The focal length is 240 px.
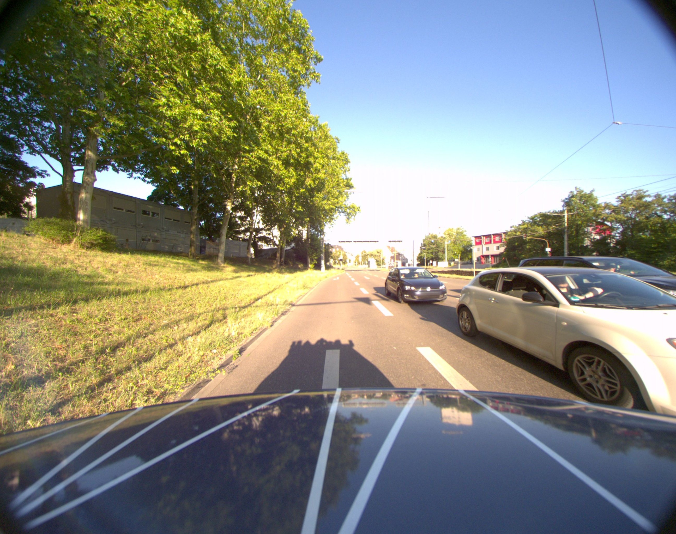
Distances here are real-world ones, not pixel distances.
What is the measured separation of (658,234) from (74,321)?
5366 centimetres

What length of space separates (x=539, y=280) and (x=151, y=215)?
110 feet

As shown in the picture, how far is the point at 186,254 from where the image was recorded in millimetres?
28073

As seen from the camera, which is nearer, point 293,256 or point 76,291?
point 76,291

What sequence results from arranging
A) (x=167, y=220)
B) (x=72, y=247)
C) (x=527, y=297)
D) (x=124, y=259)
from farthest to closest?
(x=167, y=220) → (x=124, y=259) → (x=72, y=247) → (x=527, y=297)

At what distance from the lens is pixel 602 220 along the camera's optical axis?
127 ft

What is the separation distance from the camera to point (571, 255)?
47.4m

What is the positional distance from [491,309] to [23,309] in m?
9.06

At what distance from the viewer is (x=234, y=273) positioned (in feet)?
61.3

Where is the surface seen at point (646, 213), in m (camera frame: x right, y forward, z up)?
(44.87, 34.69, 8.18)

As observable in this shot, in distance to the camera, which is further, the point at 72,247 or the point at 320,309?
the point at 72,247

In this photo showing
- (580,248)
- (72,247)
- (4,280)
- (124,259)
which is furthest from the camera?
(580,248)

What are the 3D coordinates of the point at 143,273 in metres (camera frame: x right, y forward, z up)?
(-8.80, 10.64, -0.19)

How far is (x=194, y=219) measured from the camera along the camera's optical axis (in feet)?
87.3

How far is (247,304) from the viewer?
975 cm

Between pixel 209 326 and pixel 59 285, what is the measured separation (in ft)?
14.3

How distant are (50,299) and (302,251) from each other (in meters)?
48.0

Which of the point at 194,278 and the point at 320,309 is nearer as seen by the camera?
the point at 320,309

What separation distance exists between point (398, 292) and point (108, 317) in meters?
8.79

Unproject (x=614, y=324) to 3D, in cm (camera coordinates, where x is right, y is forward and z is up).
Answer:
(294, 254, -58)

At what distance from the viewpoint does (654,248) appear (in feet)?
103

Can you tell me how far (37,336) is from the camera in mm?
4173

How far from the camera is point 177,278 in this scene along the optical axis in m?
11.7
